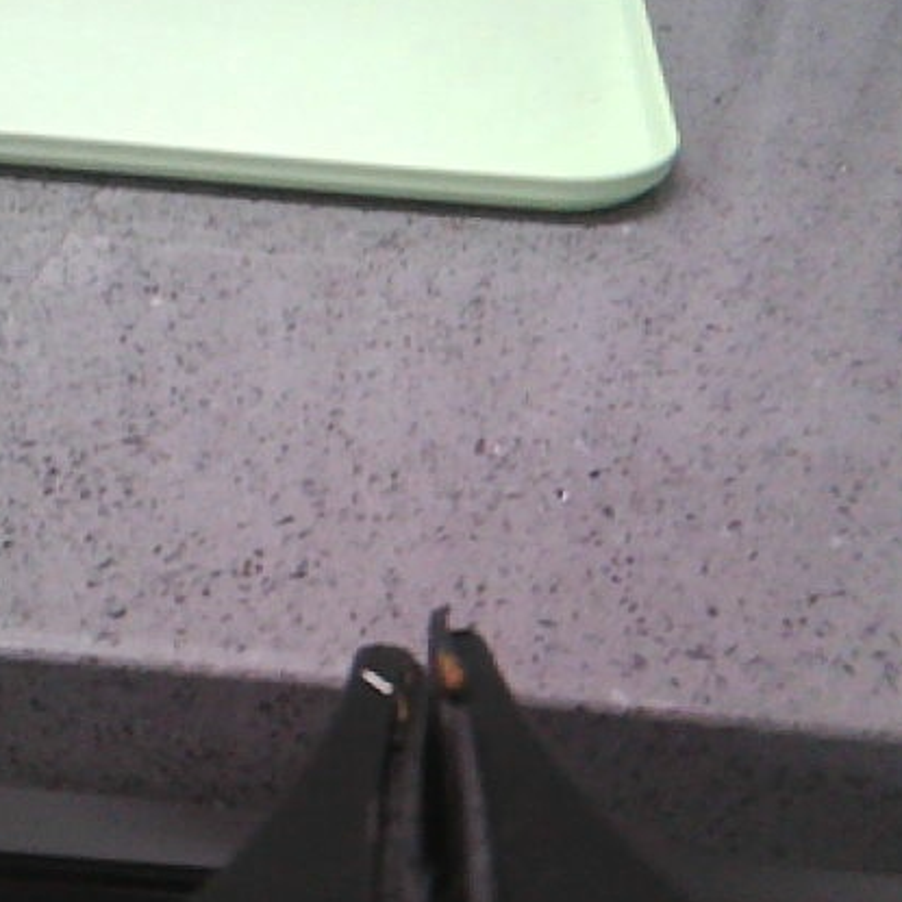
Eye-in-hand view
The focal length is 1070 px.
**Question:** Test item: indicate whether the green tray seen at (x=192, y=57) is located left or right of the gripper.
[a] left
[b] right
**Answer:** [a]

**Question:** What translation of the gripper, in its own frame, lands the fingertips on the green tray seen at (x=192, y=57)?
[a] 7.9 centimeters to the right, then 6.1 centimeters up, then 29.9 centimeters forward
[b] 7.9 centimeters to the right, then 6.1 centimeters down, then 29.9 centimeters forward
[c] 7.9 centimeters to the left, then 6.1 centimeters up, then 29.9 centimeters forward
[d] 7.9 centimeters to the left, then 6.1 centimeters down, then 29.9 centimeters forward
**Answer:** [c]

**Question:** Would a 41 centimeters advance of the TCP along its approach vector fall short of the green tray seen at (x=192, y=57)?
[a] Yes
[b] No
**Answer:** [b]

